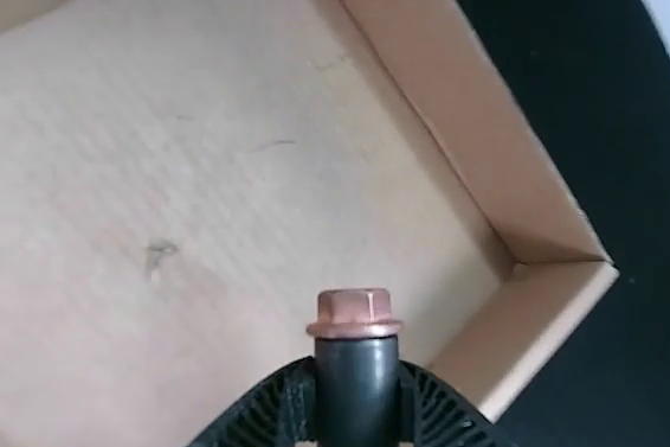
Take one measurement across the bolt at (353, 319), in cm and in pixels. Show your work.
Real span ≈ 1.0 cm
Opposite edges: (352, 288), (354, 337)
Apparent span = √((354 − 352)² + (337 − 288)²) = 49 px
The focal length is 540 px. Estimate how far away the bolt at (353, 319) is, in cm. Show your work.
Depth = focal length × real span ÷ apparent span = 540 × 1.0 ÷ 49 = 11.0 cm
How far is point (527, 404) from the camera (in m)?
0.22
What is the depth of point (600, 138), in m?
0.25
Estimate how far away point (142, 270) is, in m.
0.15
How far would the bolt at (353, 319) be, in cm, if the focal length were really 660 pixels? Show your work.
Depth = focal length × real span ÷ apparent span = 660 × 1.0 ÷ 49 = 13.5 cm
